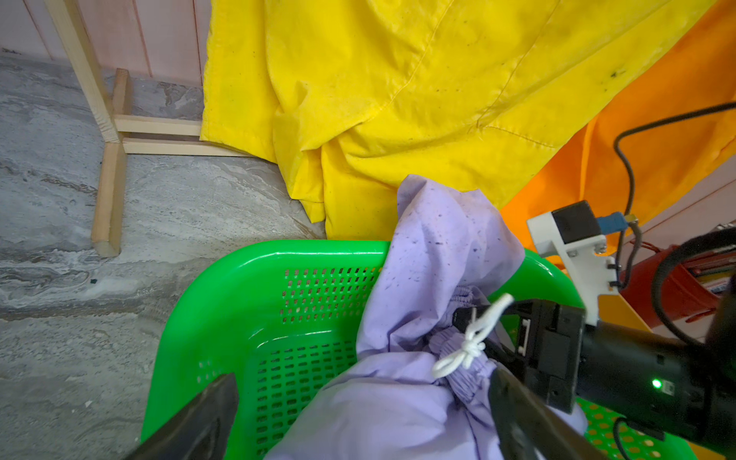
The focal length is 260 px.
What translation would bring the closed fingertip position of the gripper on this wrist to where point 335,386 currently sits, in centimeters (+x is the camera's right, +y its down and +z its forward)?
(-1.8, 4.7, 8.1)

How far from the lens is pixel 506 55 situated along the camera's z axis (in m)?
0.213

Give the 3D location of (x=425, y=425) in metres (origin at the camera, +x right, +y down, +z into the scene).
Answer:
(0.039, 0.108, 0.157)

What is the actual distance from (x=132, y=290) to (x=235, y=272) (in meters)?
0.133

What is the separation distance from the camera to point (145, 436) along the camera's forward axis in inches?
4.43

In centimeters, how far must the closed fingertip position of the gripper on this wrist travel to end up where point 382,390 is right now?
8.5

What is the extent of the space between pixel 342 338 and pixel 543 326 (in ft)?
0.554

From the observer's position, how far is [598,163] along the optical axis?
1.125ft

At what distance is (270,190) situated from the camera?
0.339m

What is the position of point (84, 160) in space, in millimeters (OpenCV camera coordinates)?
(-300, -77, 278)

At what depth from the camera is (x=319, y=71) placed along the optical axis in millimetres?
294

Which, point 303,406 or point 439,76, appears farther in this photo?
point 439,76

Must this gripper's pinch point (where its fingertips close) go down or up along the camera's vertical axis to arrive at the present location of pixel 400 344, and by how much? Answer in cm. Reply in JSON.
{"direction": "down", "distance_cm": 3.7}

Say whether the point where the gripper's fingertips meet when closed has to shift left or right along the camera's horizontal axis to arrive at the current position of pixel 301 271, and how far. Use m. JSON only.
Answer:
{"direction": "left", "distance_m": 0.046}

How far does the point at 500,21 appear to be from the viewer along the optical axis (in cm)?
21.4

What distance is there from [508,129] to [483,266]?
131 millimetres

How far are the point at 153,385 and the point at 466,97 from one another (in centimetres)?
28.8

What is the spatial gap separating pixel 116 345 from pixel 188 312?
118 mm

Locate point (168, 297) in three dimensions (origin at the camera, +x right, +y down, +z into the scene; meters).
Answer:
(-0.174, 0.052, 0.232)

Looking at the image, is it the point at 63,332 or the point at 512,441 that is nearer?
the point at 512,441

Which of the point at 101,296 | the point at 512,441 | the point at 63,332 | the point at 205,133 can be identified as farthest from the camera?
the point at 205,133

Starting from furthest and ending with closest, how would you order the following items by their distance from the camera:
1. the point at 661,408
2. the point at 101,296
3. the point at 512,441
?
the point at 101,296 > the point at 661,408 > the point at 512,441

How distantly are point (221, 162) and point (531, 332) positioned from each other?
378 millimetres

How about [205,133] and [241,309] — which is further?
[205,133]

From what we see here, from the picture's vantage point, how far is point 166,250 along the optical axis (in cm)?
25.4

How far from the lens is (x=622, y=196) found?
33.3 cm

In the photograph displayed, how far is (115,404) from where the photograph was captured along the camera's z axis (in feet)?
0.602
